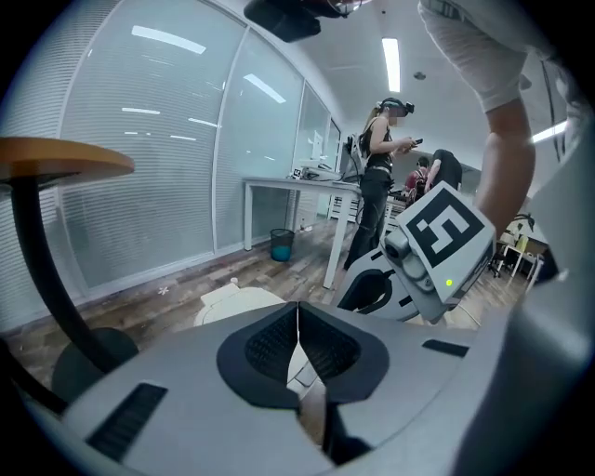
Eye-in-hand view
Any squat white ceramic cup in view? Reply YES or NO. NO.
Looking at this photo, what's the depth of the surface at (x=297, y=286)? 1004 mm.
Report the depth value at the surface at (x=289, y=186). 996 mm.
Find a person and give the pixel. (x=377, y=185)
